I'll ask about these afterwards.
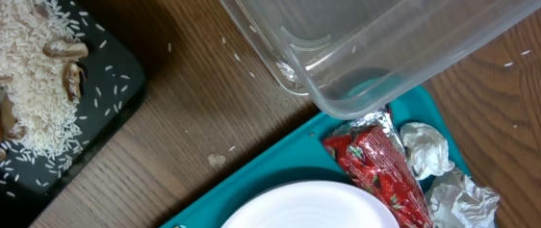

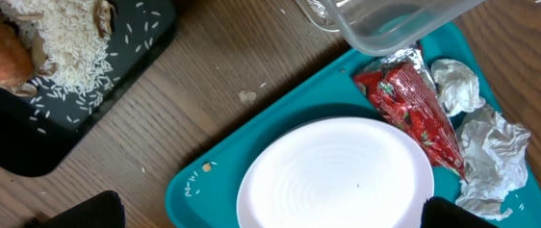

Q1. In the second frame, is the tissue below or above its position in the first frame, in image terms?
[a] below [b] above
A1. [b] above

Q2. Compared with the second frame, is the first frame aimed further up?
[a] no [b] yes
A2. [b] yes

